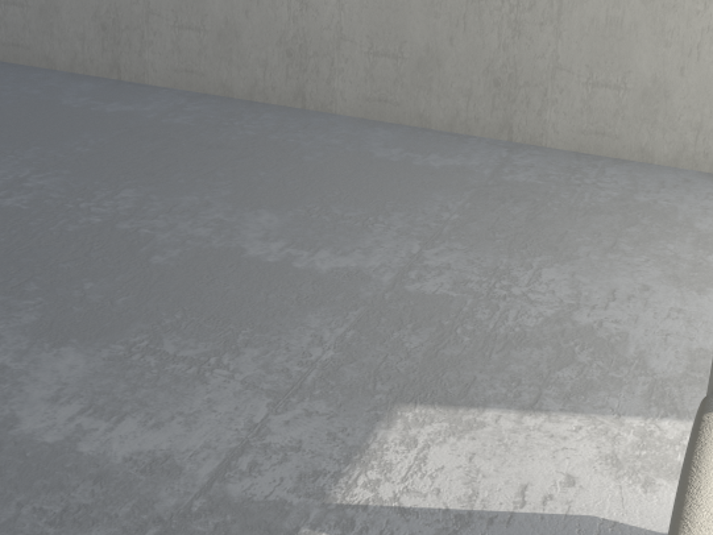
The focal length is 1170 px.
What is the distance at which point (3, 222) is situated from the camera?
398 centimetres

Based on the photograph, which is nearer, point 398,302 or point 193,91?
point 398,302

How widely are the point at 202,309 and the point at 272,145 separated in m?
1.62

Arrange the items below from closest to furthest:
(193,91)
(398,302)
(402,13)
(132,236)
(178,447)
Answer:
(178,447) → (398,302) → (132,236) → (402,13) → (193,91)

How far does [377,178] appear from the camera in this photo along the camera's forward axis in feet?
15.1

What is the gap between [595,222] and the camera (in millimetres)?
4267

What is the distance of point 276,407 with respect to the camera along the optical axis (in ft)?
9.65

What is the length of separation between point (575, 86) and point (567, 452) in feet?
8.23

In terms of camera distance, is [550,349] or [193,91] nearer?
[550,349]

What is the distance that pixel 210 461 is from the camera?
8.87ft

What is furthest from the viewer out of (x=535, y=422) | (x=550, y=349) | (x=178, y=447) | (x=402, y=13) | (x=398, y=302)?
(x=402, y=13)

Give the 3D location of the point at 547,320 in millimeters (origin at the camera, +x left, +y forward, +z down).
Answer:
(-568, 3477, 157)

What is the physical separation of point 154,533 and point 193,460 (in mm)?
277

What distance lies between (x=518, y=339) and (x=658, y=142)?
1.91 m

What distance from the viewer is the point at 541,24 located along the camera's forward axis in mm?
4921

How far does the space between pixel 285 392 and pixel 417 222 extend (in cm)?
132

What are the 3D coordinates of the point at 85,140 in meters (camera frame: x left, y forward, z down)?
(1.13, 4.86, -0.53)

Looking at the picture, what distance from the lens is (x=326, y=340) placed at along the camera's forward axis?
3288 mm

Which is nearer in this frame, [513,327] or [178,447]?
[178,447]

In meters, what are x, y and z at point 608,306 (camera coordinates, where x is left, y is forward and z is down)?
(-0.77, 3.59, 0.12)

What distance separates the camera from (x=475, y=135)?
17.1 feet

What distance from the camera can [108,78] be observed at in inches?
229

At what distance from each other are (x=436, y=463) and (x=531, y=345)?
69cm
